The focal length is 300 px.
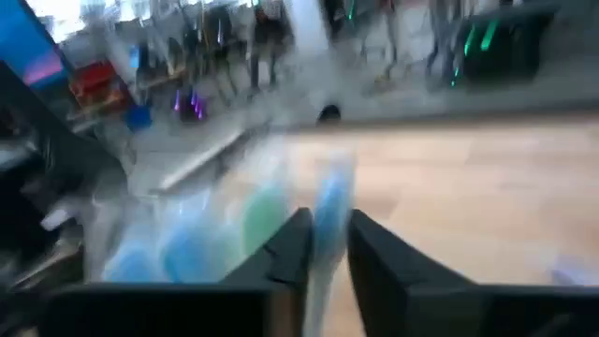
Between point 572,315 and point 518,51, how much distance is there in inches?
122.42

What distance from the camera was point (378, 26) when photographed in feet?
15.02

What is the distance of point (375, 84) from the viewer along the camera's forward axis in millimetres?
3540

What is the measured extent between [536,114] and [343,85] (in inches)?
141.79

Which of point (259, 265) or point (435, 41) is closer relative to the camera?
point (259, 265)

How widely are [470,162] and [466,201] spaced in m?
0.08

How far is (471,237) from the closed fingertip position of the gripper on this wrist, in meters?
0.22

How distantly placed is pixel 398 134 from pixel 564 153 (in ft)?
0.66

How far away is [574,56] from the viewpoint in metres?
2.68

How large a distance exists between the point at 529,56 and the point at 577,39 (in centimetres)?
114.6

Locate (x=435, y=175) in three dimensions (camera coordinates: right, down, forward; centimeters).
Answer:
(16.0, 0.7, 35.6)

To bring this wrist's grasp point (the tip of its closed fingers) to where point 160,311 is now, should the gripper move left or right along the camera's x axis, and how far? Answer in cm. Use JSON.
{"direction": "left", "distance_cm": 2.7}

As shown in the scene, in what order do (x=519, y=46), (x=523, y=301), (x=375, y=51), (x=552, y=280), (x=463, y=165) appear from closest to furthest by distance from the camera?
(x=523, y=301)
(x=552, y=280)
(x=463, y=165)
(x=519, y=46)
(x=375, y=51)

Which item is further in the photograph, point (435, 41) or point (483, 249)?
point (435, 41)

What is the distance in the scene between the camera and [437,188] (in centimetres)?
33.5

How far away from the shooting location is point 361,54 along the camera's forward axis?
15.655ft

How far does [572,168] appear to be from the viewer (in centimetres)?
30.5

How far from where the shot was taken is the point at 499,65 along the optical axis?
2.55 metres

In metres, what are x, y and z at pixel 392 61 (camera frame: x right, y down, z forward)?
(1.218, -1.417, 3.966)

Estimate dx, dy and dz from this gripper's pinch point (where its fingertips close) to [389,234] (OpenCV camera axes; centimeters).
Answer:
(1.4, -0.1, -2.7)

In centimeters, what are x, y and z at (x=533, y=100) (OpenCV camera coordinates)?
(172.4, -50.8, 222.1)

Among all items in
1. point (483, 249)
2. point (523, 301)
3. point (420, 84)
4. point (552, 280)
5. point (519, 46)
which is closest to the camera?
point (523, 301)

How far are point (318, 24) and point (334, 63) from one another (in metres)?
0.69

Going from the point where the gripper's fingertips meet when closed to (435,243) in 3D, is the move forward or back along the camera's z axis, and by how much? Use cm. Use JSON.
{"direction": "forward", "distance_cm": 16.2}

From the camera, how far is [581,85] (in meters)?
2.21

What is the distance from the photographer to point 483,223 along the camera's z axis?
0.28 metres
